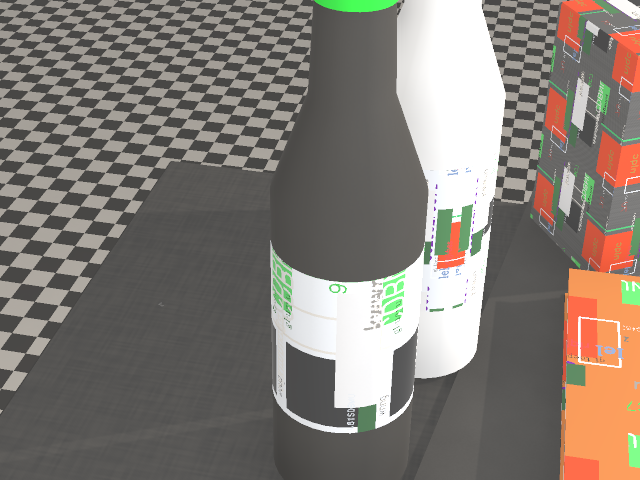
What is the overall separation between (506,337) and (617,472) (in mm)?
116

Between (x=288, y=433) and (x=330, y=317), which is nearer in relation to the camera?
(x=330, y=317)

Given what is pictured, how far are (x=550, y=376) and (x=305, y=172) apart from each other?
204mm

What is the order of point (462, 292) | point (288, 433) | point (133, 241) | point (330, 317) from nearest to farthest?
point (330, 317) → point (288, 433) → point (462, 292) → point (133, 241)

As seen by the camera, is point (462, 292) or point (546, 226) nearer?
point (462, 292)

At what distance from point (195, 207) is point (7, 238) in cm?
132.7

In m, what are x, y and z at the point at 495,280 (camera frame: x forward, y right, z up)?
(0.617, 0.096, -0.022)

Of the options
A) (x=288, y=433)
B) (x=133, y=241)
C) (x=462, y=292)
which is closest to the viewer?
(x=288, y=433)

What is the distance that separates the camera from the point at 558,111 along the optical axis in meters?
0.613

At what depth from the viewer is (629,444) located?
1.587ft

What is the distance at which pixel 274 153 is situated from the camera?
218.0 centimetres

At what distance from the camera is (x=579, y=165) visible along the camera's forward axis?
602 millimetres

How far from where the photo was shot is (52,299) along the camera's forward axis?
178.0 centimetres

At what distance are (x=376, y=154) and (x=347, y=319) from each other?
0.218 ft

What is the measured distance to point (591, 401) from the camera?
50.6 cm

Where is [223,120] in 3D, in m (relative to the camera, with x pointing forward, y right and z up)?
(2.291, -0.195, 0.242)

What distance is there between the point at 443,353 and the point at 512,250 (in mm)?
121

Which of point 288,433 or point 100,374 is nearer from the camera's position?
point 288,433

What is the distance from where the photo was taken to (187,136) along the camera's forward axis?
7.326 feet

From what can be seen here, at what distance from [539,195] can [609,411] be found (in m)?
0.180

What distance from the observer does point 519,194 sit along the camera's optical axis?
2.065 m

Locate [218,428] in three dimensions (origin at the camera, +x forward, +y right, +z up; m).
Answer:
(0.517, -0.046, -0.086)

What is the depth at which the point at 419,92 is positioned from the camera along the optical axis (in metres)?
0.467
